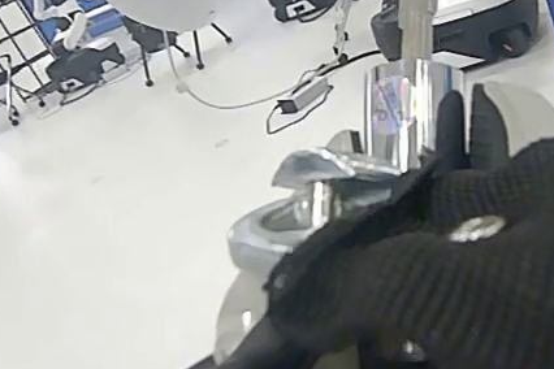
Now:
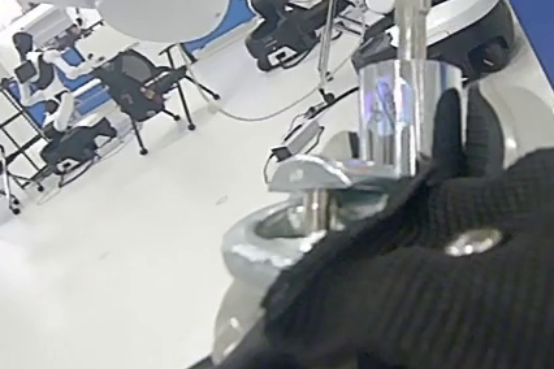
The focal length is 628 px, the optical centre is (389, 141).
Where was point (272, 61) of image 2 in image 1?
[290, 13]
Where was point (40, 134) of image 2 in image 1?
[49, 50]
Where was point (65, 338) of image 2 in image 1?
[48, 257]
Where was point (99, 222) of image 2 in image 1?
[95, 148]
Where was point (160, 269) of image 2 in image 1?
[150, 204]
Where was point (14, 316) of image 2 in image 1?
[0, 228]
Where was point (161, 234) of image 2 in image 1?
[156, 169]
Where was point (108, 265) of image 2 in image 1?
[99, 192]
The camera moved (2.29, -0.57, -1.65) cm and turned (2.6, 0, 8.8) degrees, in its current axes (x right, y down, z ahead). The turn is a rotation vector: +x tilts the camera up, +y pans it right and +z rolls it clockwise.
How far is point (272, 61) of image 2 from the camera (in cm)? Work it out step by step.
In image 1: (290, 13)
Lens distortion: small
With the camera's turn undone = (290, 13) rotated by (-2.6, 0, -8.8) degrees = (275, 59)
Shift in x = 275 - 272 = 3 px, too small to triangulate
Estimated depth: about 487.1 cm
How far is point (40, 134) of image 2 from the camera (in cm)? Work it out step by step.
In image 1: (49, 50)
Lens distortion: too large to triangulate
Estimated depth: about 509.2 cm
